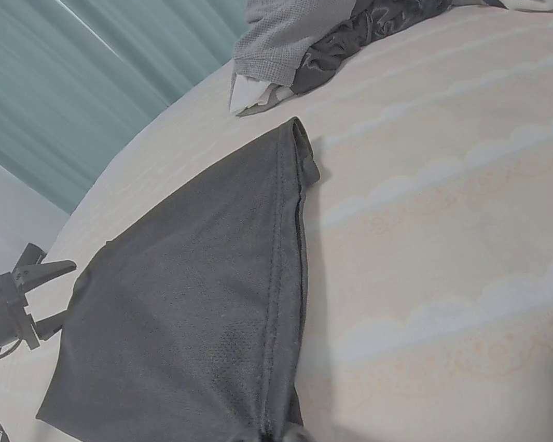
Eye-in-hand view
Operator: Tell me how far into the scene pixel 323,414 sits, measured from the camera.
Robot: 82 mm.
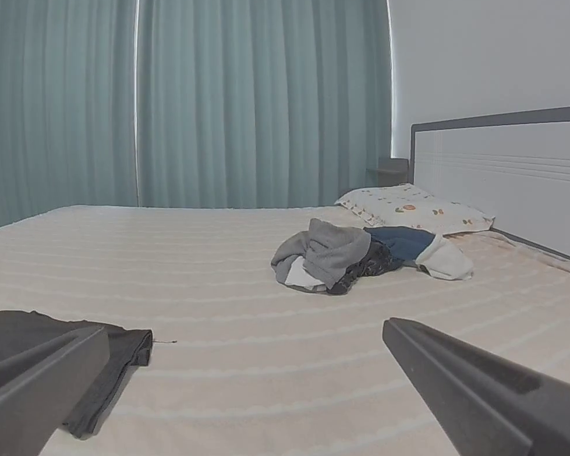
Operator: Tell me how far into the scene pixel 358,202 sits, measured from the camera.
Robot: 1471 mm.
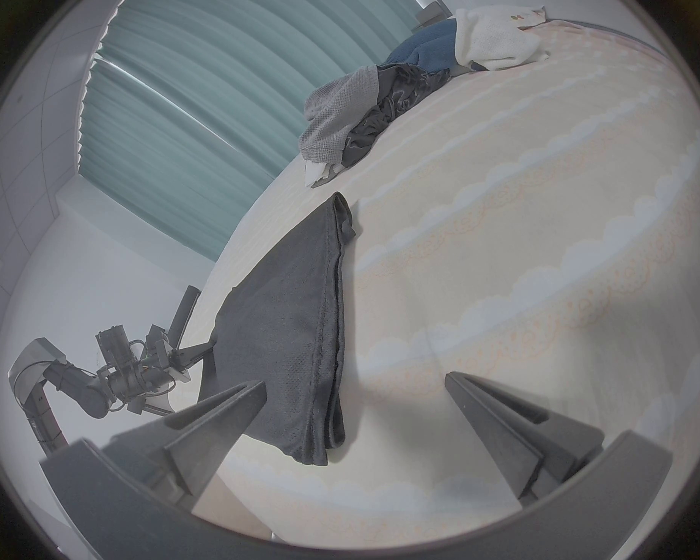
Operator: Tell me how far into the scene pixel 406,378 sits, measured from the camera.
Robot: 89 mm.
